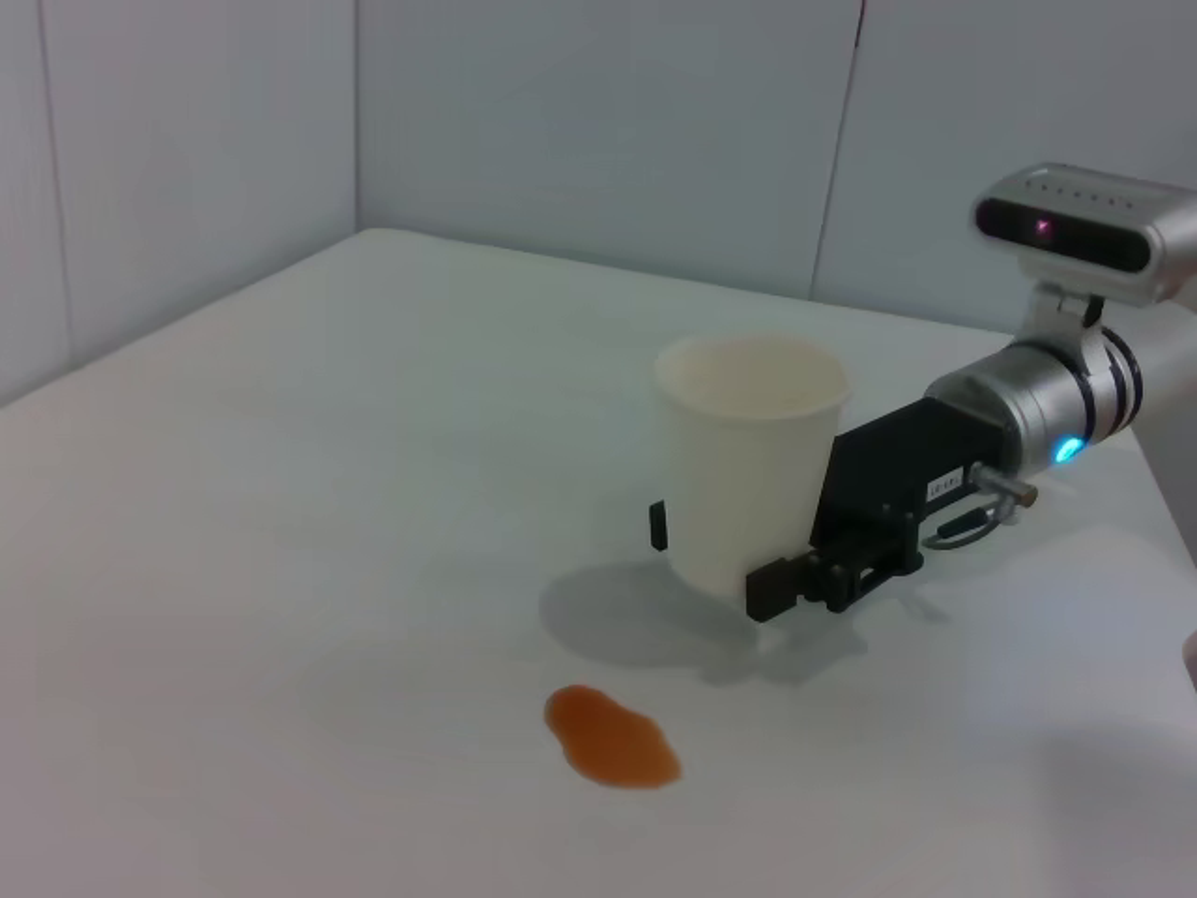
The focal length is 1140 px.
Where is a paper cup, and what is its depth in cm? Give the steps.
Location: (749, 459)
Endpoints: (748, 334), (764, 563)
Span in the image = √((764 − 748)² + (563 − 334)²) = 230 px
Physical span ≈ 8.7 cm
Depth = focal length × physical span ÷ span in the image = 1140 × 8.7 ÷ 230 = 43.1 cm
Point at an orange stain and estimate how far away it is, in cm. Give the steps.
Location: (612, 736)
Endpoints: (545, 707), (676, 780)
Span in the image = √((676 − 545)² + (780 − 707)²) = 150 px
Physical span ≈ 5.4 cm
Depth = focal length × physical span ÷ span in the image = 1140 × 5.4 ÷ 150 = 41.0 cm
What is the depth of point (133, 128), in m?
0.63
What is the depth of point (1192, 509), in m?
0.88
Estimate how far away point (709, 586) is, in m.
0.44
